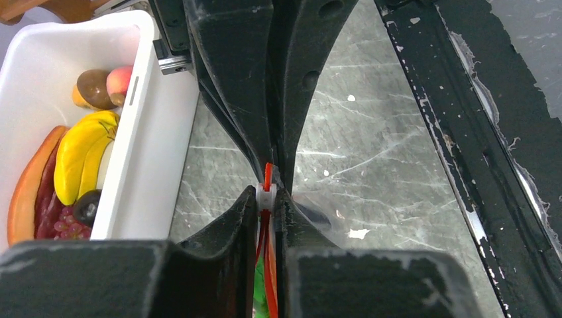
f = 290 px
Q1. Depth-wise, which is further back, pixel (109, 124) or pixel (335, 140)? Answer in a sentence.
A1. Between pixel (109, 124) and pixel (335, 140), the greater distance from the camera belongs to pixel (109, 124).

Q2. Depth-wise, which is further back, pixel (228, 294) or pixel (178, 85)? Answer in a sentence.
A2. Between pixel (228, 294) and pixel (178, 85), the greater distance from the camera belongs to pixel (178, 85).

Q3. Depth-wise, which is further back, pixel (529, 46) or pixel (268, 181)? Answer in a sentence.
A3. Between pixel (529, 46) and pixel (268, 181), the greater distance from the camera belongs to pixel (529, 46).

Q4. Compute the depth of pixel (119, 193) in camera coordinates. In centimeters, please. Answer in a sentence.
A4. Seen from the camera, pixel (119, 193) lies at a depth of 31.6 cm.

Q5. Tell me how far it is between pixel (178, 85) and pixel (529, 46). In centimeters, please. Answer in a sentence.
A5. In the real scene, pixel (178, 85) and pixel (529, 46) are separated by 43.9 cm, point to point.

Q6. how far pixel (228, 294) from pixel (109, 124)
In centimeters, please. Answer in a sentence.
A6. The 3D distance between pixel (228, 294) and pixel (109, 124) comes to 51.0 cm.

